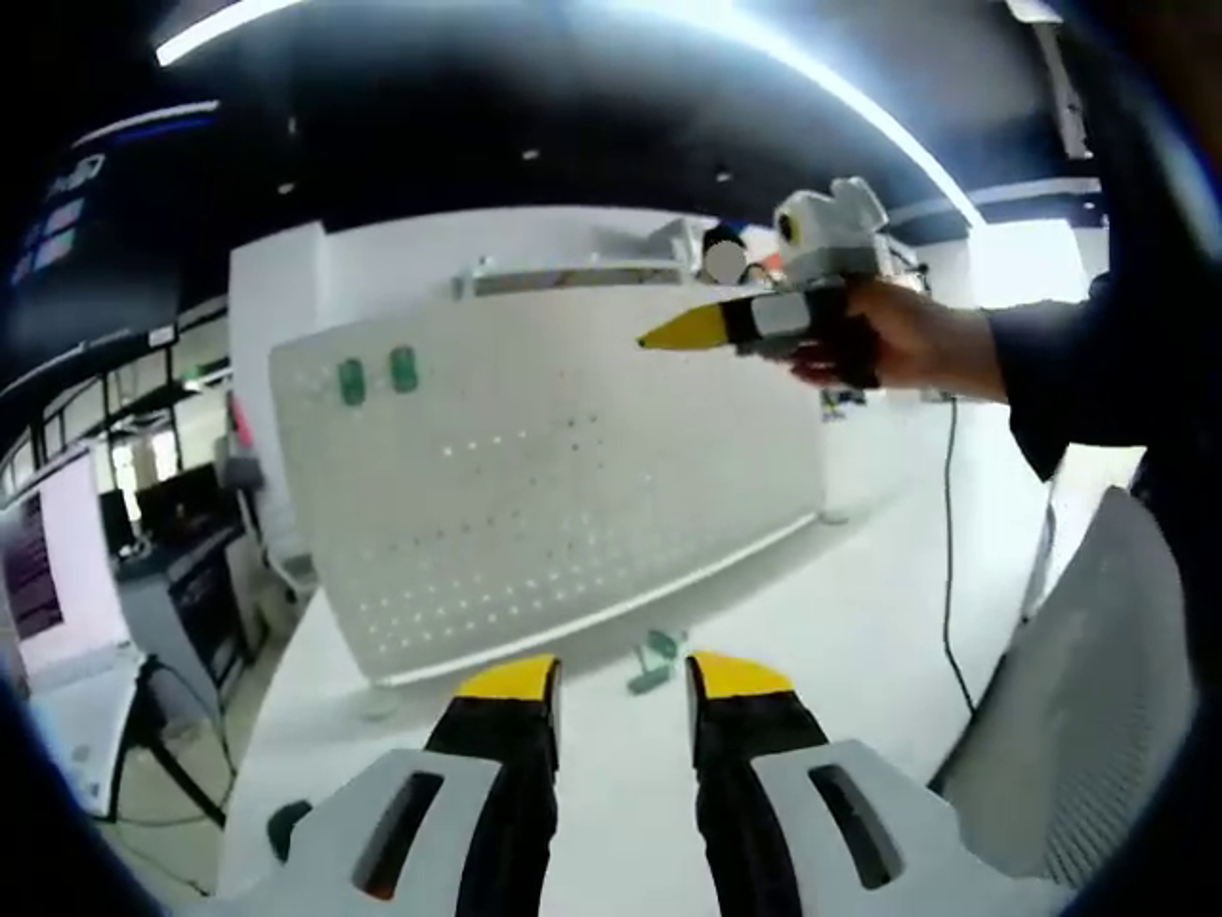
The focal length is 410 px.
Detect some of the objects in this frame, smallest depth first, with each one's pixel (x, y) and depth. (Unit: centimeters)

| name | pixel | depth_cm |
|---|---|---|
| green plastic part | [352, 379] | 31.0 |
| green plastic part | [401, 360] | 33.0 |
| green plastic part | [653, 679] | 33.7 |
| white pegboard | [476, 480] | 37.6 |
| green plastic part | [659, 642] | 37.6 |

